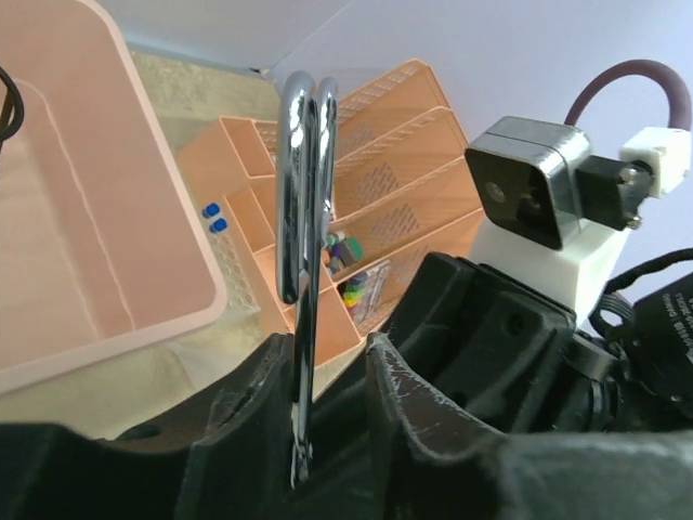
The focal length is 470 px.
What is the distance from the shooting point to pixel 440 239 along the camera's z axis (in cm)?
77.9

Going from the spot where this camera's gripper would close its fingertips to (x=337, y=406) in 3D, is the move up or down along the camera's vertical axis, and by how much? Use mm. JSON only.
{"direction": "down", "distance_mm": 26}

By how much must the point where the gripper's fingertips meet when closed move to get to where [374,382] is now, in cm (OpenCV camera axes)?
(1.2, 0.2, -4.0)

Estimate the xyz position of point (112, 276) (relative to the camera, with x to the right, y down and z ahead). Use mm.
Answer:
(-217, 16, 431)

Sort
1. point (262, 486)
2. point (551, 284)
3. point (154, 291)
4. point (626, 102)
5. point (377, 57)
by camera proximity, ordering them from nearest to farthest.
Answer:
point (262, 486), point (551, 284), point (154, 291), point (626, 102), point (377, 57)

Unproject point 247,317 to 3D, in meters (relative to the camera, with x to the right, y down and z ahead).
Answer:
(-0.124, 0.073, 0.585)

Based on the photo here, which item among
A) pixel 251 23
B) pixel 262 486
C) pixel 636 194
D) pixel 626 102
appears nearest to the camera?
pixel 262 486

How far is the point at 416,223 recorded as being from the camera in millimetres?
793

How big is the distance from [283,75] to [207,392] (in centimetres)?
90.2

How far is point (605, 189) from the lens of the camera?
0.149 m

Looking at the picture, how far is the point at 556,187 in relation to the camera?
0.154 meters

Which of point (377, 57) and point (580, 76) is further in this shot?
point (377, 57)

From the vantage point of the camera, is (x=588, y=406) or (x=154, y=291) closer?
(x=588, y=406)

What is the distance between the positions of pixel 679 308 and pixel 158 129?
381 mm

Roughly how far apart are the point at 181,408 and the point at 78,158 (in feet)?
1.397

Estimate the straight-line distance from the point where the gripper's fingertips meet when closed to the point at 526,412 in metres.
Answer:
0.070

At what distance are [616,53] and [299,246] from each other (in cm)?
72.7

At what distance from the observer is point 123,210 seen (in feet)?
1.363

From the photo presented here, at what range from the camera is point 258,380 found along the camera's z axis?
0.099 m

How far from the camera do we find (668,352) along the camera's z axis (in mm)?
188

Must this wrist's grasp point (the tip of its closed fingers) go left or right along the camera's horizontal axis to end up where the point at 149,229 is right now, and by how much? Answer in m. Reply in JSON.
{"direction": "left", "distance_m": 0.165}

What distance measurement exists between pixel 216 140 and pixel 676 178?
1.655ft

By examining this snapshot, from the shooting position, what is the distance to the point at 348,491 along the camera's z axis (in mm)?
155

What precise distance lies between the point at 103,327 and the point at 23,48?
0.802 feet

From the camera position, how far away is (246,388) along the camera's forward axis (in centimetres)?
9.5

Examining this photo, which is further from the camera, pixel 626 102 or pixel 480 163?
pixel 626 102

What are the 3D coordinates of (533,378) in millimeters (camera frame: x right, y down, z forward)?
(61, 39, 151)
